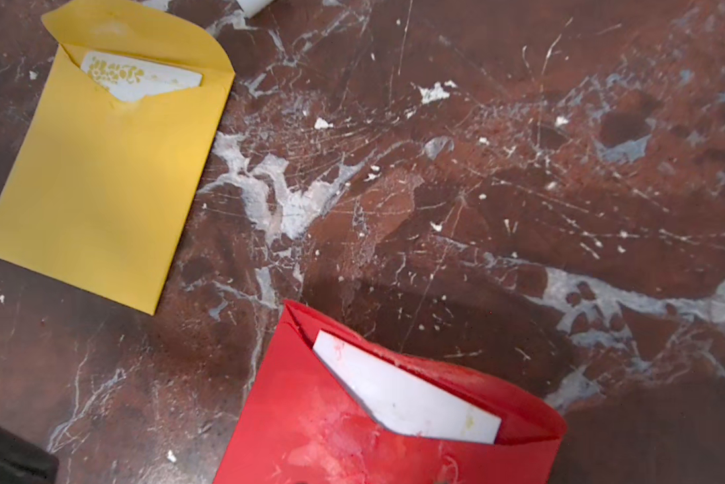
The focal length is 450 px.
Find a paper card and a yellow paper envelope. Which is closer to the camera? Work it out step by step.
Paper card: pixel (418, 409), depth ≈ 16.2 cm
Yellow paper envelope: pixel (87, 222), depth ≈ 21.4 cm
Comparison: 16.2 < 21.4
Closer to the camera: paper card
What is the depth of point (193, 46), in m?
0.21
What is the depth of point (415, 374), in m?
0.17
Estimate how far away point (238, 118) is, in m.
0.21
